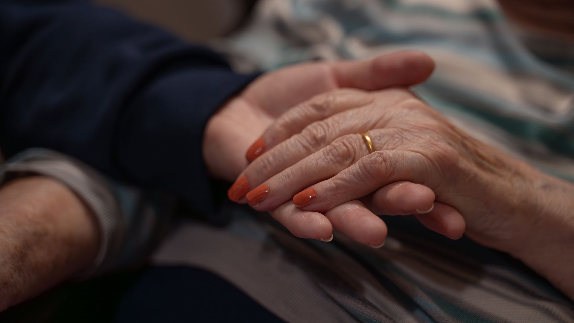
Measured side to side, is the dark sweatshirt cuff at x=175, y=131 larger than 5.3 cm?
Yep
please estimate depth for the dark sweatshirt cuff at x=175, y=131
323 mm
